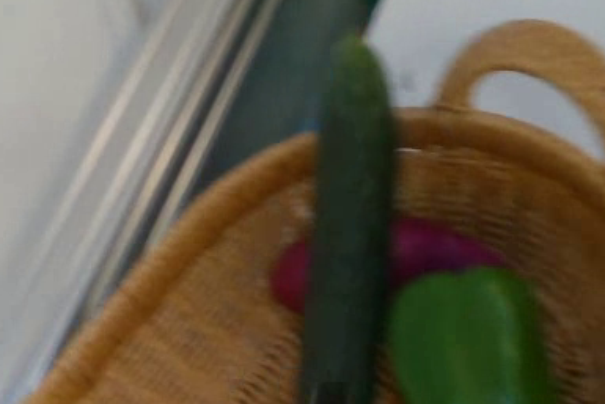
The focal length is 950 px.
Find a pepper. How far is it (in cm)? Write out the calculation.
Location: (469, 354)
Endpoints: (400, 388), (547, 355)
Size in pixels = √((547 − 400)² + (388 − 355)²) = 151 px
Actual size ≈ 6.5 cm
Distance = focal length × actual size / size in pixels = 950 × 6.5 / 151 = 40.9 cm
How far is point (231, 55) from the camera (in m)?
0.656
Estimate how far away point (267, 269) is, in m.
0.474
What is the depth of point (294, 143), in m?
0.460
